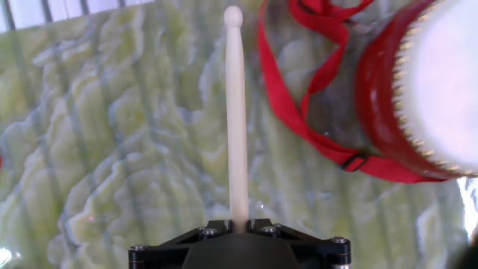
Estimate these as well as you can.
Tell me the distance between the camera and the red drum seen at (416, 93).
about 286 mm
